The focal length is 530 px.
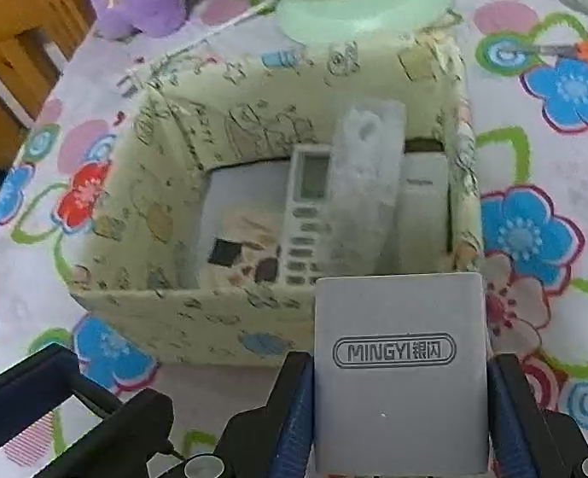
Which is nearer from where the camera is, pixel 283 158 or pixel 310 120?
pixel 310 120

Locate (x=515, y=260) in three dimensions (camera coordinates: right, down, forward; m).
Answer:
(0.131, 0.013, 0.292)

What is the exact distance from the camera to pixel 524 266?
0.945 ft

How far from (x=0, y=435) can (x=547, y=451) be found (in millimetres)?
140

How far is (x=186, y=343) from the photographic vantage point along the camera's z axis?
10.76 inches

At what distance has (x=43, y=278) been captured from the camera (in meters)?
0.401

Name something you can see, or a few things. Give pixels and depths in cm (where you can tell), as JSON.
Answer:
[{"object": "white remote", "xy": [305, 207], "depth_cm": 31.0}, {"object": "box", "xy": [201, 327], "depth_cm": 24.7}, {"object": "clear plastic packet", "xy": [365, 182]}, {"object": "grey MINGYI plug charger", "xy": [399, 335], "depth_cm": 11.2}]

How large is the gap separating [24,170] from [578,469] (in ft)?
1.773

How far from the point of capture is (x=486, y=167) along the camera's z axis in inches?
13.07

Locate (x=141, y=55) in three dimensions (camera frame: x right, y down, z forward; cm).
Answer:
(-17.2, -19.4, 53.0)

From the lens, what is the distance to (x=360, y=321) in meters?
0.116

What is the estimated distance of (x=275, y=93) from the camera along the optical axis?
313 millimetres

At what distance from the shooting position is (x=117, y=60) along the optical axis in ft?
1.769

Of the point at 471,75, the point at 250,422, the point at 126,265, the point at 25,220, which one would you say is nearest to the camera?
the point at 250,422

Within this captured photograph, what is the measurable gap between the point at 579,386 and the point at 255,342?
0.172 meters

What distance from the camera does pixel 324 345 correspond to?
0.383 ft

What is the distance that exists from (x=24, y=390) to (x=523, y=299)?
10.06 inches

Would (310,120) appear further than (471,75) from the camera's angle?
No
